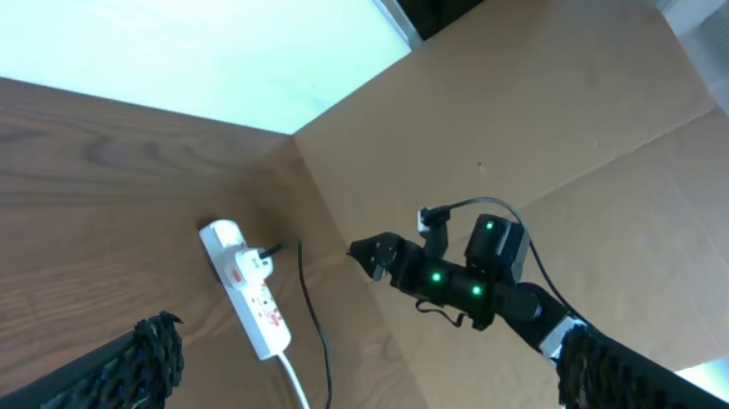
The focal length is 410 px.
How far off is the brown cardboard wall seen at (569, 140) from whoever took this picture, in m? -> 0.782 meters
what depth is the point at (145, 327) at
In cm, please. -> 8.9 centimeters
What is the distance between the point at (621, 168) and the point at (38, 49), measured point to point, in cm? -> 90.0 centimeters
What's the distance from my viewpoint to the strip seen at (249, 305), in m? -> 0.558 meters
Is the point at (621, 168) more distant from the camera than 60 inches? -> No
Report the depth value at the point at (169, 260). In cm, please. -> 50.8 centimeters
